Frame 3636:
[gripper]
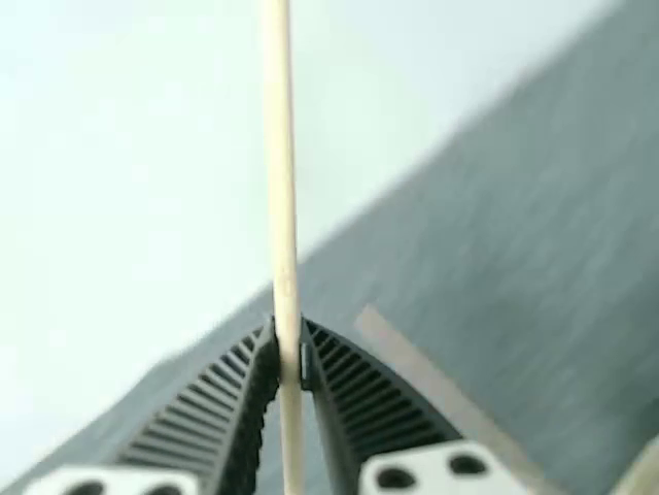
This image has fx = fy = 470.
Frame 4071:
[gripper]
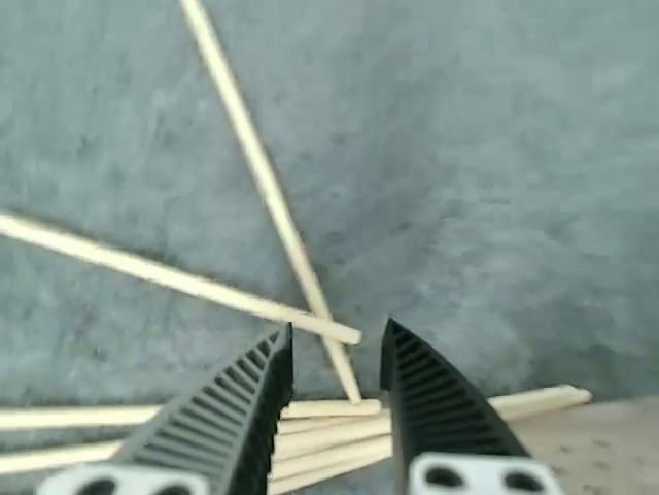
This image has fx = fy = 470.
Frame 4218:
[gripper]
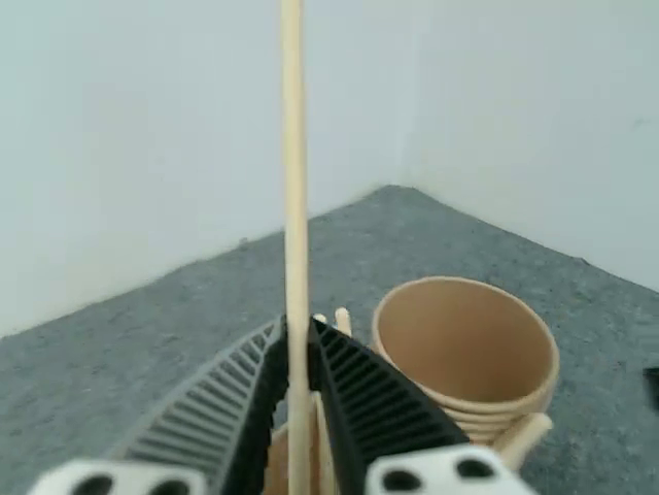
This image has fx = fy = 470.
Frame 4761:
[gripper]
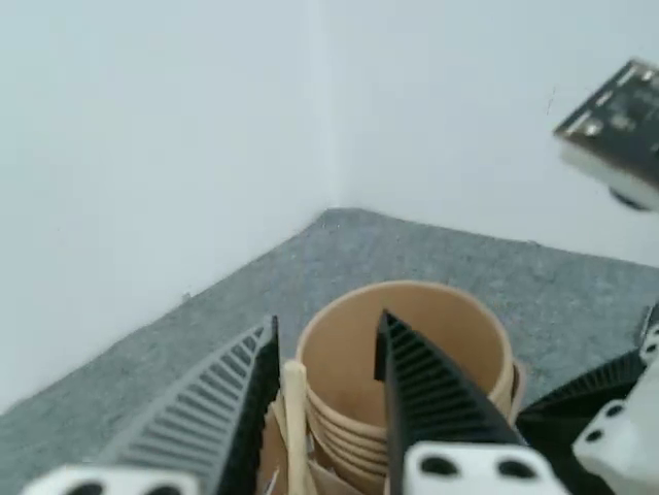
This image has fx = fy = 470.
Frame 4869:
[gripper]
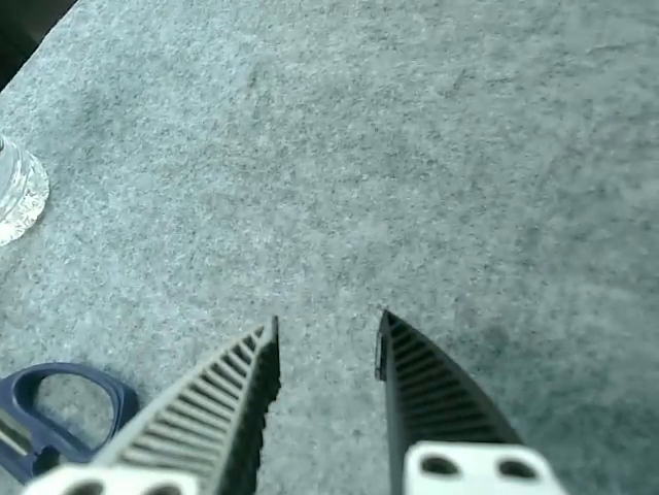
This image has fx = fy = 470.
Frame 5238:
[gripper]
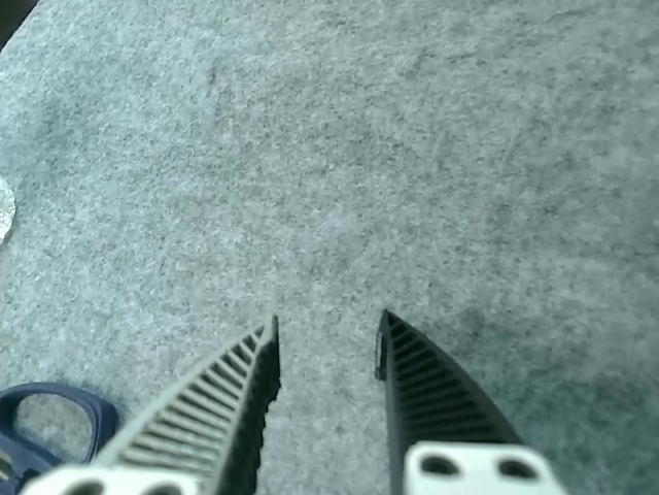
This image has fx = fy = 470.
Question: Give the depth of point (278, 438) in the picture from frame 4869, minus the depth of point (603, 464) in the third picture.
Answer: -16.7 centimetres.

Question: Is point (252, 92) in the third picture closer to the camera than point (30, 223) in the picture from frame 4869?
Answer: Nope.

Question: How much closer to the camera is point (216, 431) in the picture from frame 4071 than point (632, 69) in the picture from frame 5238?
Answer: 8.1 centimetres.

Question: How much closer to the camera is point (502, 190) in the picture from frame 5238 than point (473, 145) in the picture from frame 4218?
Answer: 47.9 centimetres.

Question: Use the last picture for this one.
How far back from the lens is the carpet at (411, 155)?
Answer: 18.6 centimetres.

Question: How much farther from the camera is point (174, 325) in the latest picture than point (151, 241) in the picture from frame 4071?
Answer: 4.5 centimetres.

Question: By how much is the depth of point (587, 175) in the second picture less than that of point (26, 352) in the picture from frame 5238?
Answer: 4.5 centimetres.

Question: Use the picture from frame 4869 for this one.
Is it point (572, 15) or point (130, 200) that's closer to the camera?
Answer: Point (572, 15).

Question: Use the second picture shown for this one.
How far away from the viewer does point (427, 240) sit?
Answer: 17.1 centimetres.

